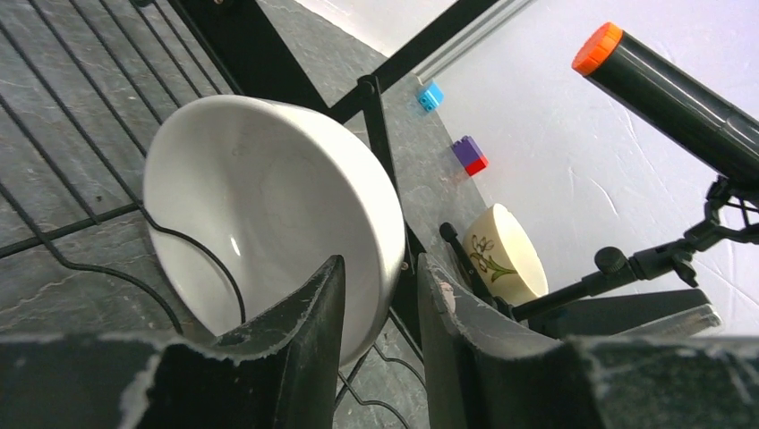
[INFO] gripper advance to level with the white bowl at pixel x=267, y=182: 33mm
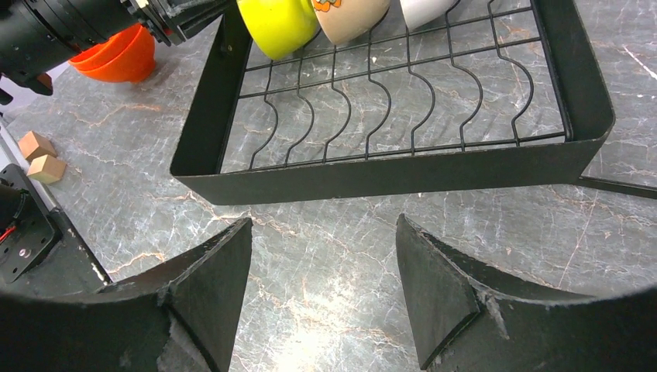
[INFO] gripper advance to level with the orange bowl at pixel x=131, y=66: 311mm
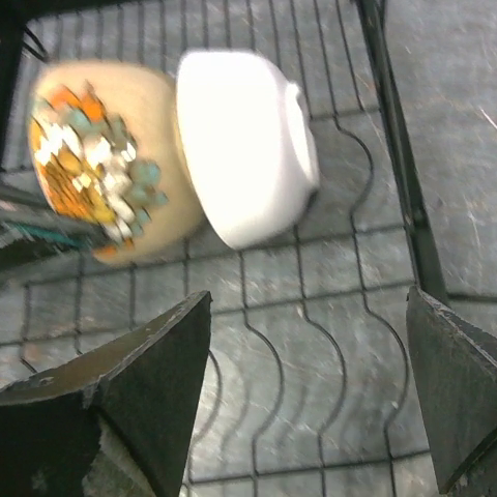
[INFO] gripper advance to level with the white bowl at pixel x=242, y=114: 104mm
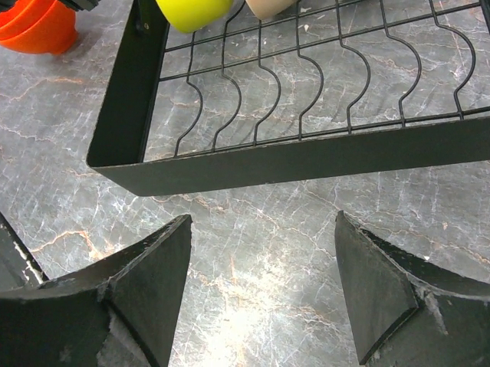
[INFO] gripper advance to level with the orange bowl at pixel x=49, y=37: 311mm
